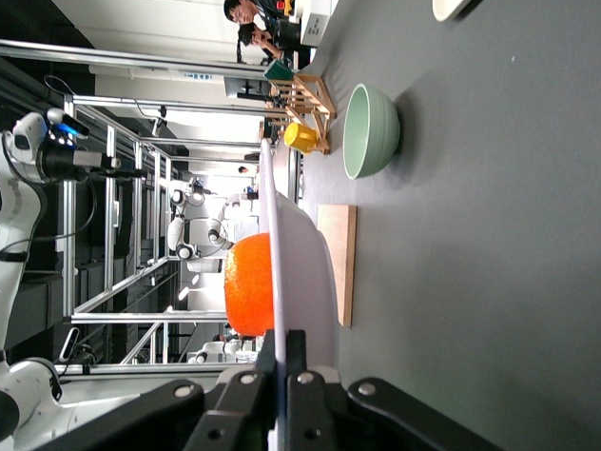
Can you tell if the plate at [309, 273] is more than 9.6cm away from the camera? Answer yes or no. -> yes
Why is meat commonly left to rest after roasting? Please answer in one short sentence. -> Resting helps the meat retain its juices when it is carved.
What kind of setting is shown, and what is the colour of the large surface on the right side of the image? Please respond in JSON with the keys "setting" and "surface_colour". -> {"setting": "robotics laboratory or workshop", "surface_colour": "grey"}
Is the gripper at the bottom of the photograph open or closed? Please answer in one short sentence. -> The gripper is closed on the rim of a white dish.
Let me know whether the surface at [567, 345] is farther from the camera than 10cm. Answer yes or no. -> yes
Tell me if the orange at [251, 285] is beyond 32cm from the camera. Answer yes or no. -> no
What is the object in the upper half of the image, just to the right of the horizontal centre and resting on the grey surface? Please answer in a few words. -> A light green bowl.
